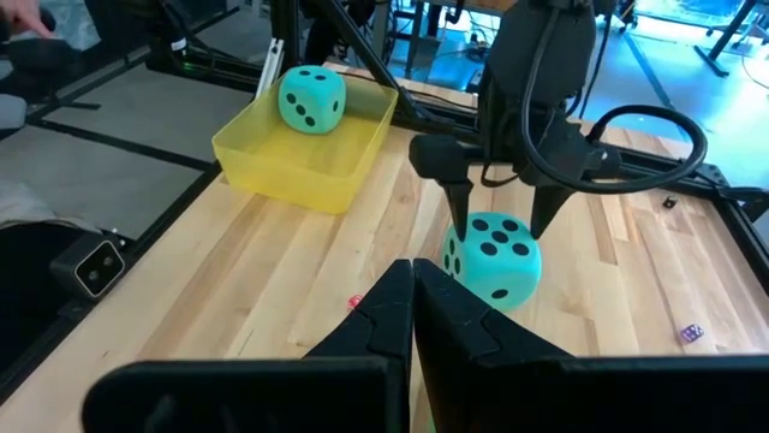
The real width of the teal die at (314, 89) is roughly 4.0 inches.
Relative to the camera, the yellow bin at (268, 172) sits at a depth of 18.8 inches.
